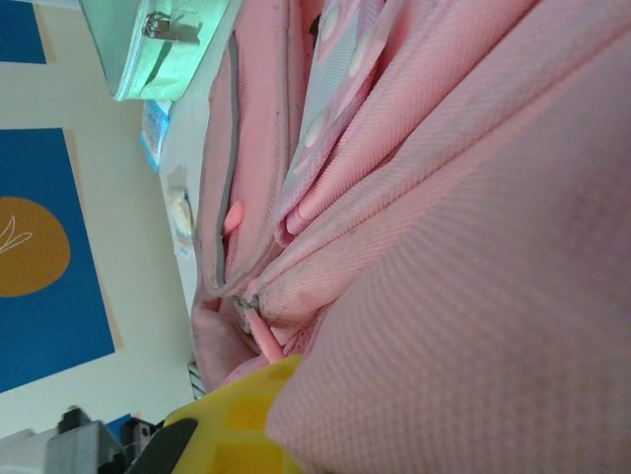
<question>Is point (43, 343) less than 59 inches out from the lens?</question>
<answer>Yes.</answer>
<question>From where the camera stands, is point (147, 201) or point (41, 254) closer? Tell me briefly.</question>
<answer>Looks like point (41, 254).</answer>
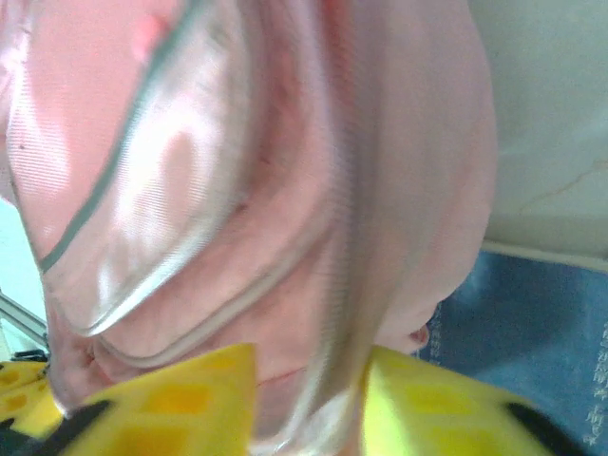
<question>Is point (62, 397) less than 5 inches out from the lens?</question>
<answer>No.</answer>
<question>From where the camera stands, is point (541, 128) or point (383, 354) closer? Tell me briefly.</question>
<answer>Looks like point (383, 354).</answer>
